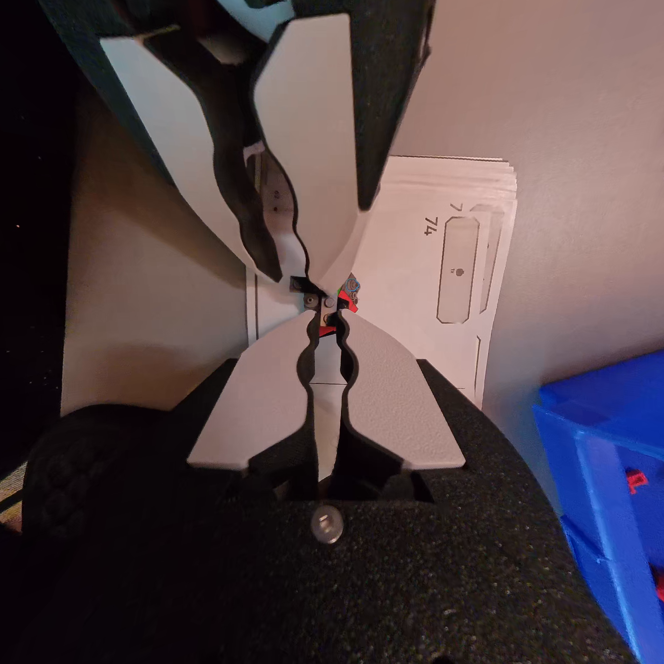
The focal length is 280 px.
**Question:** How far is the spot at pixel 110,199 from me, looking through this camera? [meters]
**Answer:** 0.151 meters.

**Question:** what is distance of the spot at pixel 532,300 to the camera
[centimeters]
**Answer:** 15.0 centimeters.

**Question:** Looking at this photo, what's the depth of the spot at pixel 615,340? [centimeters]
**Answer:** 15.1 centimeters.

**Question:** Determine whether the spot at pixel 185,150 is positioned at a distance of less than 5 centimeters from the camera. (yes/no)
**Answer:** No.

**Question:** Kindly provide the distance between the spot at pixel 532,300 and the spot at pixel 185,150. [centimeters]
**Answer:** 17.2 centimeters.

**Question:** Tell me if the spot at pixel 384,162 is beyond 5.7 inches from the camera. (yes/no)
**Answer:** No.

